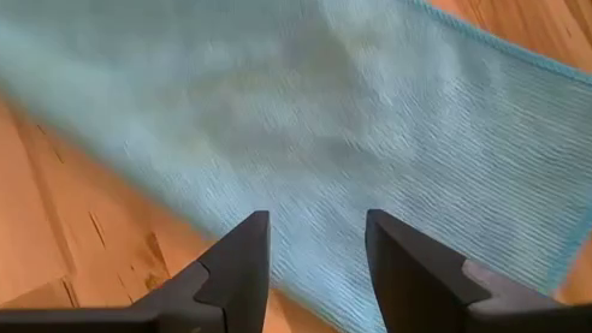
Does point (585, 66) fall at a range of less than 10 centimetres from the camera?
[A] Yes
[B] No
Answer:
B
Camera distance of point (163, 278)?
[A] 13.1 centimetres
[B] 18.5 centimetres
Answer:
B
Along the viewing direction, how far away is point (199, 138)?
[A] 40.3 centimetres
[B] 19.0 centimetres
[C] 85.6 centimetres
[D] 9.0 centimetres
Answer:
B
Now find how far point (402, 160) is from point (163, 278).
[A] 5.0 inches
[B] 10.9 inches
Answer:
A
